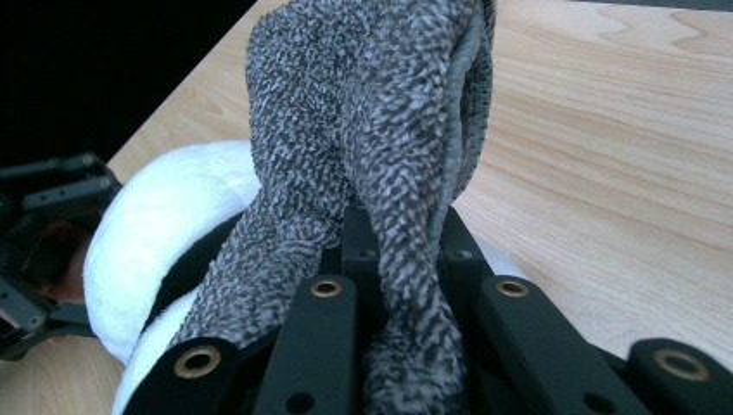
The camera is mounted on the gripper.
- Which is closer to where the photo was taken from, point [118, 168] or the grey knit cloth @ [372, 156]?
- The nearer one is the grey knit cloth @ [372, 156].
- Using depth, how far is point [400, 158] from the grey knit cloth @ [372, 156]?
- 0.006 m or so.
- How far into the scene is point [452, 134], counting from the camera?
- Close to 0.086 m.
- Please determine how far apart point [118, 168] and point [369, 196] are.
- approx 0.456 m
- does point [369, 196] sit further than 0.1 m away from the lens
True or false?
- false
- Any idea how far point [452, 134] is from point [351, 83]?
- Approximately 0.029 m.
